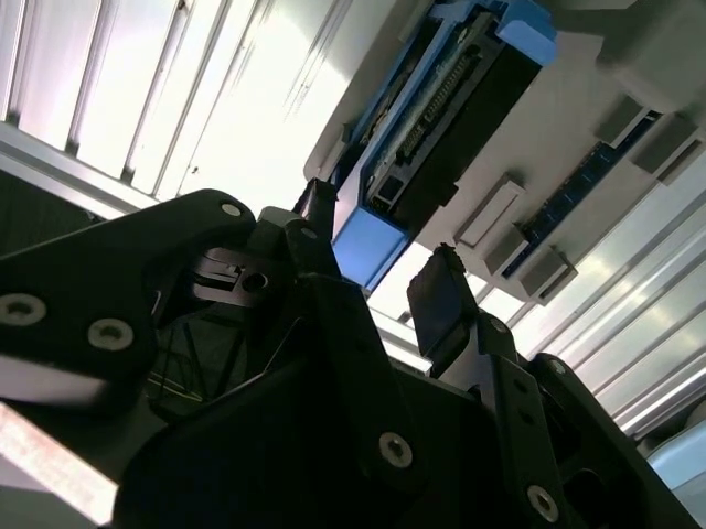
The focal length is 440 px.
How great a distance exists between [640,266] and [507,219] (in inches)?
4.81

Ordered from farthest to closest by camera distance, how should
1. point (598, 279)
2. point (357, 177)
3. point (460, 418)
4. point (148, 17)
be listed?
point (598, 279) > point (148, 17) > point (357, 177) > point (460, 418)

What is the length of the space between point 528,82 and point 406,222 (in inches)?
2.24

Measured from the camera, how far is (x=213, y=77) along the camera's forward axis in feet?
0.914

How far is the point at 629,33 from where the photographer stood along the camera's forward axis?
0.440ft

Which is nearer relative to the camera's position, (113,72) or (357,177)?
(357,177)

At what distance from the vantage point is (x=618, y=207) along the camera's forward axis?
307mm

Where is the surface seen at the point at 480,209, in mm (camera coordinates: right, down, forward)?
(89, -36, 302)

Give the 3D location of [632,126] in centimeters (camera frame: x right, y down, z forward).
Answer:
(16.5, -8.0, 25.4)

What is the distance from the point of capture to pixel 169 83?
0.281m

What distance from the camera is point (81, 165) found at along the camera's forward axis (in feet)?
1.010

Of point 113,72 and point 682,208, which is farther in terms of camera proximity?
point 682,208

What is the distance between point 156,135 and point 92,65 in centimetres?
5.5

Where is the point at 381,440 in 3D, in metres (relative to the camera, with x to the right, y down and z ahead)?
(0.004, 0.026, 0.064)

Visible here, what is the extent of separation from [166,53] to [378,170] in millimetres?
200

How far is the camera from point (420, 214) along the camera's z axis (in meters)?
0.151

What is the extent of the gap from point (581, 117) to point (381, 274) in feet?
0.663

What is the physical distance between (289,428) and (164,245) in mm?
42

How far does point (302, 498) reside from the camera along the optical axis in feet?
0.199

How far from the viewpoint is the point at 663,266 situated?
336 millimetres

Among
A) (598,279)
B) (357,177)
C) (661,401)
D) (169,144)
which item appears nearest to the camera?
(357,177)

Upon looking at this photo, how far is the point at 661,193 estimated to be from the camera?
1.005ft

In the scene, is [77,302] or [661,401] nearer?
[77,302]
